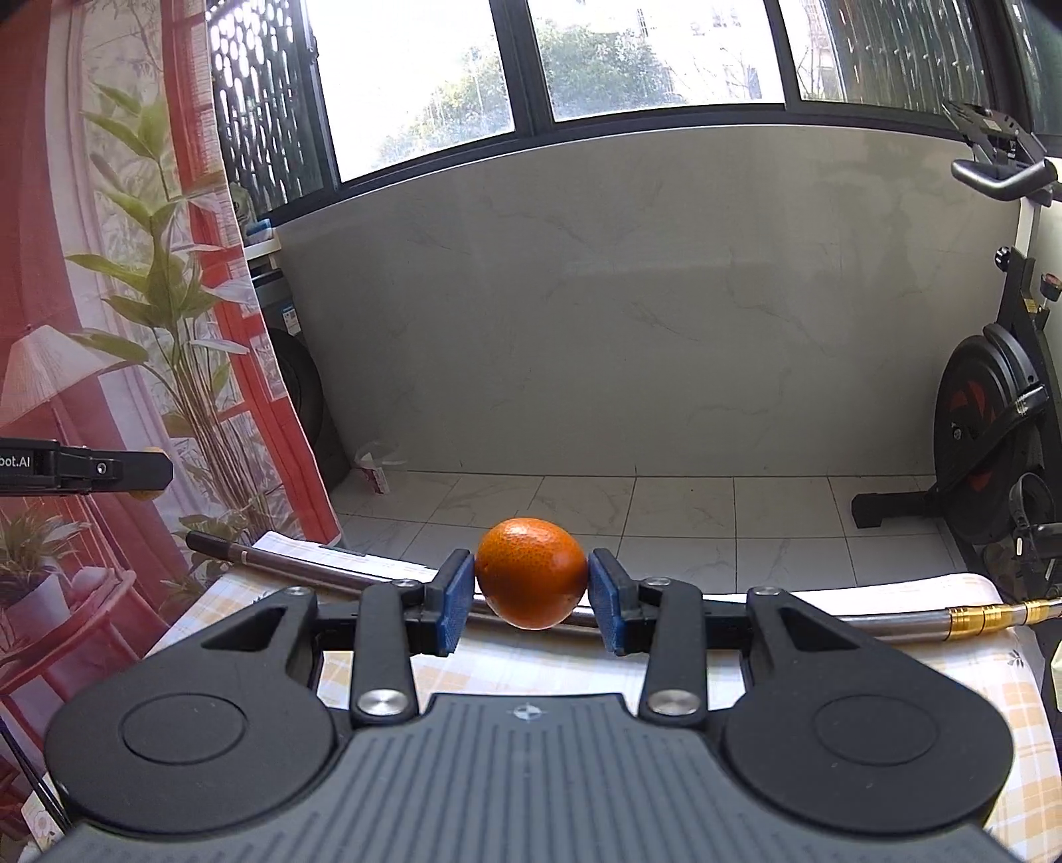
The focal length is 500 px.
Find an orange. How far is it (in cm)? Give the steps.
Pixel: (529, 561)
Edge pixels: (480, 542), (577, 601)
Size in the image = sqrt((577 - 480)**2 + (601 - 542)**2) = 114 px
Actual size ~ 3.2 cm
Depth = focal length * actual size / size in the image = 500 * 3.2 / 114 = 14.0 cm
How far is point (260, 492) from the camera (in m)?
0.943
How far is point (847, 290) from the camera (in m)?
1.046
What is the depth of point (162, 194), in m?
0.665
